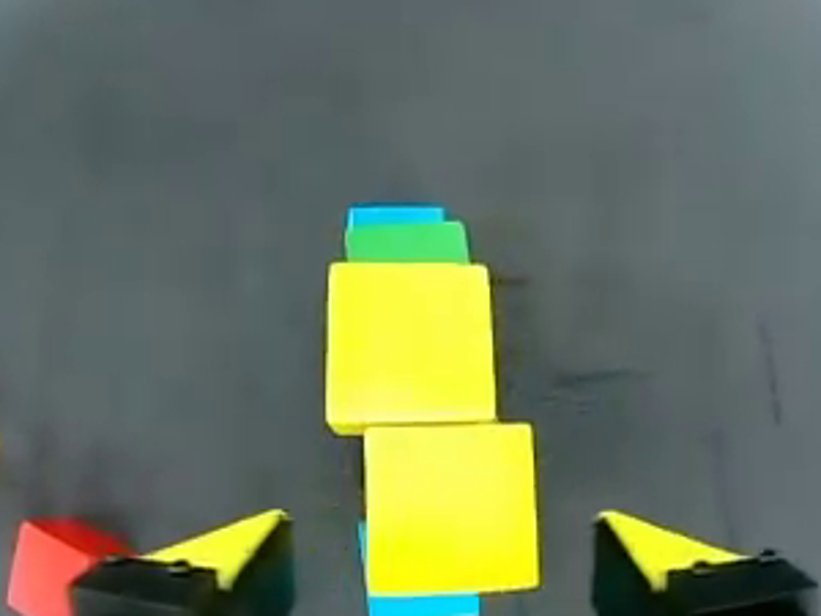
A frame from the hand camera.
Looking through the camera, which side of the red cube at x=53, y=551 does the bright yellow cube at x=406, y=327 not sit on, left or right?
left

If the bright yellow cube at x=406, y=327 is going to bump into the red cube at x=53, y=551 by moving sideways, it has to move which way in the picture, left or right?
left

